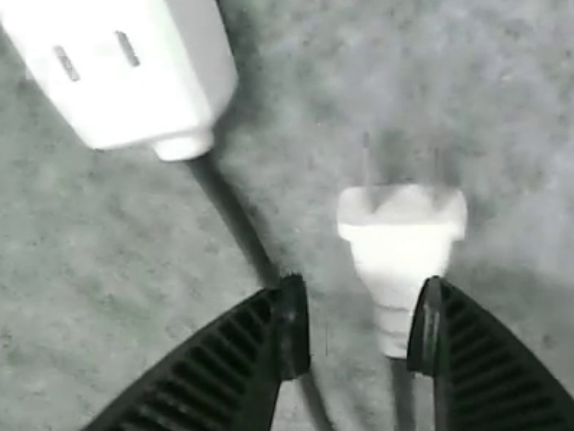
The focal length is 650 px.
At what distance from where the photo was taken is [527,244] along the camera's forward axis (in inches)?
5.32

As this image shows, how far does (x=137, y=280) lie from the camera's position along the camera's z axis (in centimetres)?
16.7

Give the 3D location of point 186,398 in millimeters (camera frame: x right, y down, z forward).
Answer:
(-14, 26, 98)

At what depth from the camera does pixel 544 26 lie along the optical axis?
11.1cm

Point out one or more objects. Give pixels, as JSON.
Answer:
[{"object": "white plug", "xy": [400, 245]}]

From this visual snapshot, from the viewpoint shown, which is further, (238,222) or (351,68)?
(238,222)

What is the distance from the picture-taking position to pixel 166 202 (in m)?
0.151

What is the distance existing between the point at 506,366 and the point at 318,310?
64mm

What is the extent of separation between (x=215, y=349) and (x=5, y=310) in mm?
98

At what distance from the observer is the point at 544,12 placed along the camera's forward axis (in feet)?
0.359

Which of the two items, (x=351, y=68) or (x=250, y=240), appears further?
(x=250, y=240)

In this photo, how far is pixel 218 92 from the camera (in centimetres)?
12.1

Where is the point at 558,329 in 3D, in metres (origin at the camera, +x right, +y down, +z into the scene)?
(0.061, 0.026, 0.145)

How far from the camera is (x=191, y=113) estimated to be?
0.382 feet

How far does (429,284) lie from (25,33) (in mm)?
82

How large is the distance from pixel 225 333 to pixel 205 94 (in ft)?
0.137

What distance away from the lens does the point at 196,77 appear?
11.4cm
